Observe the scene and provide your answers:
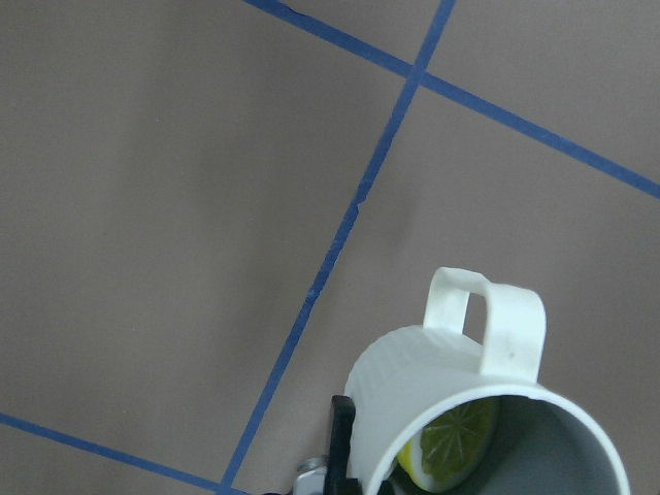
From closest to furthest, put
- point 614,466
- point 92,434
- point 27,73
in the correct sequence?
point 614,466 → point 27,73 → point 92,434

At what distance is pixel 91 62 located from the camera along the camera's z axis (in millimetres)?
335

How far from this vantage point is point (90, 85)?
13.36 inches

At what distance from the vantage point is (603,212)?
0.38 m

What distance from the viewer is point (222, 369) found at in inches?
15.93

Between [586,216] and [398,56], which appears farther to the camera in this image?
[586,216]

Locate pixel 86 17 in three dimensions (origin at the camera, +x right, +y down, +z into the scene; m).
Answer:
(-0.167, -0.160, 0.327)

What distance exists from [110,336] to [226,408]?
4.49 inches

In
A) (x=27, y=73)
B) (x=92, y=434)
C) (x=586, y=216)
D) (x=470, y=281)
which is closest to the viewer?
(x=470, y=281)

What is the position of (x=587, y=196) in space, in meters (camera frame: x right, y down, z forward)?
(0.201, -0.042, 0.375)

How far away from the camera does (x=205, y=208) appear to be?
0.37 m

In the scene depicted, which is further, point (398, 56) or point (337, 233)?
point (337, 233)

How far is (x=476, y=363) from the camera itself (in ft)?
0.57

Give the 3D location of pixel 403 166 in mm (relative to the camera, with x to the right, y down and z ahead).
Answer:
(55, -64, 364)

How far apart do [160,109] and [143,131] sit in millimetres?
20

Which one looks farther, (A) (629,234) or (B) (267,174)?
(A) (629,234)

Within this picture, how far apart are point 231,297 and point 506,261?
0.22 m

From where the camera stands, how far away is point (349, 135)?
35.6 cm

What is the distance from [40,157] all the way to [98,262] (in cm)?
8.7

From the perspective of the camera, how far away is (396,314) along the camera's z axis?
0.40 metres

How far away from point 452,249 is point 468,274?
181mm

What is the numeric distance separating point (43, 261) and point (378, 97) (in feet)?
0.94

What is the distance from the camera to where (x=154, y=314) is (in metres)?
0.39
